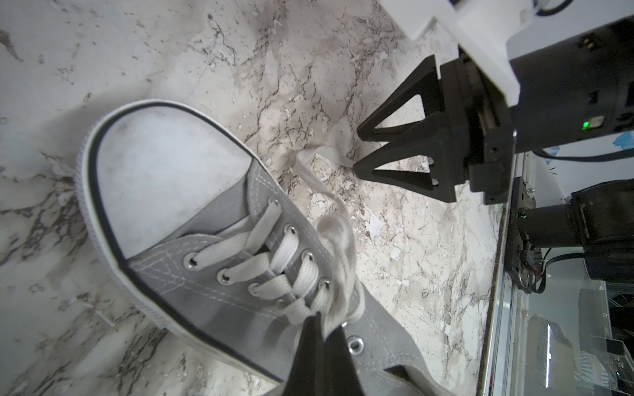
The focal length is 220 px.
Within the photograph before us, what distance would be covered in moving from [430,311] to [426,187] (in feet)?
0.469

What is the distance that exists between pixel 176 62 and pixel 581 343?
783mm

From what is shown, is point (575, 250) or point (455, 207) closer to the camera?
point (455, 207)

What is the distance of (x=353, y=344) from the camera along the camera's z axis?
119 millimetres

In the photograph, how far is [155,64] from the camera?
14.0 cm

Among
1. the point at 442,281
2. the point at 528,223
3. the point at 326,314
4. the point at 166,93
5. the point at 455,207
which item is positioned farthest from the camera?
the point at 528,223

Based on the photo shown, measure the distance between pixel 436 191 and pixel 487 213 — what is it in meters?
0.255

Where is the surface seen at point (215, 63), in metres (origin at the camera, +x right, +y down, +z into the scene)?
(-0.075, -0.094, 0.161)

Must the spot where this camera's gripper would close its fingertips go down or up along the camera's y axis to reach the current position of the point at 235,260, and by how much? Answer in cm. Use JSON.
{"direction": "up", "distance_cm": 2.4}

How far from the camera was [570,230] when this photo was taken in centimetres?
31.2

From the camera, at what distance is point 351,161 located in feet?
0.700

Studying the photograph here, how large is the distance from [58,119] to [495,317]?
0.452 metres

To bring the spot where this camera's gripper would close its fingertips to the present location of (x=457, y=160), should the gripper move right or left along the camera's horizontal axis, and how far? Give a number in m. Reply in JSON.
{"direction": "right", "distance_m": 0.089}

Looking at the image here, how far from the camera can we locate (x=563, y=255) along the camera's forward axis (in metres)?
0.339

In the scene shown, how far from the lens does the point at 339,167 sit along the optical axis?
204mm

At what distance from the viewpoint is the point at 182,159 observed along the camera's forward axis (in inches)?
3.95

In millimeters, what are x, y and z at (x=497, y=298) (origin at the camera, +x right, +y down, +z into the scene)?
(246, 126, 308)

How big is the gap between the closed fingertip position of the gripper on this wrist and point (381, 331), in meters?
0.048

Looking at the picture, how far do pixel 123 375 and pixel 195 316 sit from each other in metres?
0.046

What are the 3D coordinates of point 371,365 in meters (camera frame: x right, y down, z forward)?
(0.027, 0.081, 0.117)

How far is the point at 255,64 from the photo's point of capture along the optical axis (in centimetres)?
17.8

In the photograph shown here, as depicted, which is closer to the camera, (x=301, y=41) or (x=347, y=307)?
(x=347, y=307)

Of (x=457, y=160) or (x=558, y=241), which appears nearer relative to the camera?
(x=457, y=160)

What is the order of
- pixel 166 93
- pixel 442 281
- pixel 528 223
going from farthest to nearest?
pixel 528 223 > pixel 442 281 > pixel 166 93

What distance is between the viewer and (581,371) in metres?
0.423

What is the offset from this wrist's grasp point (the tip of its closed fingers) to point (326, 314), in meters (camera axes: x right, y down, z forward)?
(0.003, 0.001, 0.012)

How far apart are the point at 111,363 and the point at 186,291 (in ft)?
0.167
